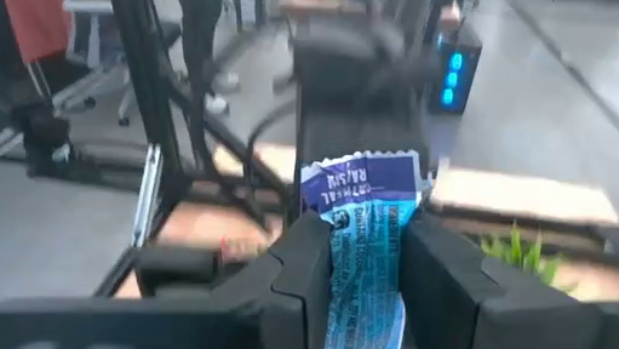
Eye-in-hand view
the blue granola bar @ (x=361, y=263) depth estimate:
0.10 m
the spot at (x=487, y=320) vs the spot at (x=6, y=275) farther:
the spot at (x=6, y=275)
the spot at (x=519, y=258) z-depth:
0.41 m
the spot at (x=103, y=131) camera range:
2.28 m
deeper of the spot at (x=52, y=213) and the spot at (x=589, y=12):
the spot at (x=589, y=12)
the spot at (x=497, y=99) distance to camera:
2.74 m
